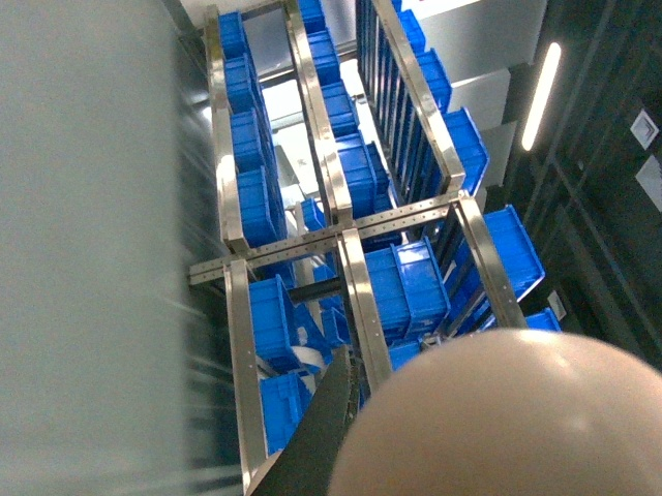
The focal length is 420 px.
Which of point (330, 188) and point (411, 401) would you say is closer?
point (411, 401)

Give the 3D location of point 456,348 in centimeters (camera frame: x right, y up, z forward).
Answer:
(2.1, -1.7, 7.8)

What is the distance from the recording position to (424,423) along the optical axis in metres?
0.068

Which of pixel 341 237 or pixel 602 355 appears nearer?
pixel 602 355

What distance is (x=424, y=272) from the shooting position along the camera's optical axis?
1.803 meters

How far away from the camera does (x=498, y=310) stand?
163.0 centimetres

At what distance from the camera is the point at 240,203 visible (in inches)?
81.37

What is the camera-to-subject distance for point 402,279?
1785mm

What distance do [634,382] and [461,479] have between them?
0.103 feet

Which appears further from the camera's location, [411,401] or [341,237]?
[341,237]

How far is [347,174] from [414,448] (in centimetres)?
202.0

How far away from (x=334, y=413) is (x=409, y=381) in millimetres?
19

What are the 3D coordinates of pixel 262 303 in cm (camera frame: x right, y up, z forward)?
(-35.3, -19.4, 184.7)

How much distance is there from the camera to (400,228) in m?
1.979

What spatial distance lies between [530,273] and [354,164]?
95.0 cm

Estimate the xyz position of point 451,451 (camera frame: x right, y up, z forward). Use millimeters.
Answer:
(16, -29, 63)

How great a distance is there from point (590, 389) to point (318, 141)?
6.907ft

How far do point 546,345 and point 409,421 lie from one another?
0.027 m

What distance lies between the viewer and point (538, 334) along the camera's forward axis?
0.251 ft

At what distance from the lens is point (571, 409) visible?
0.204ft

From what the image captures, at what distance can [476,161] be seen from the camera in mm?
1972
